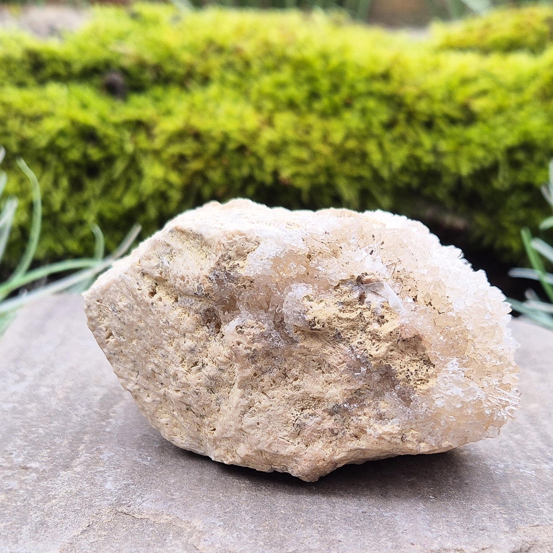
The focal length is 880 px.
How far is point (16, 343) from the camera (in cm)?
25.7
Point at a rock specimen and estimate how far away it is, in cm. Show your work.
Pixel: (307, 339)
Opposite edges: (88, 312), (513, 362)
Apparent size = sqrt((513 - 88)^2 + (362 - 312)^2) = 428 px
Real size: about 9.2 cm
Distance from the camera = focal length * real size / apparent size = 880 * 9.2 / 428 = 18.9 cm
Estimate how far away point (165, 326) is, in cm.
19.6
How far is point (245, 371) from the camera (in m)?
0.188
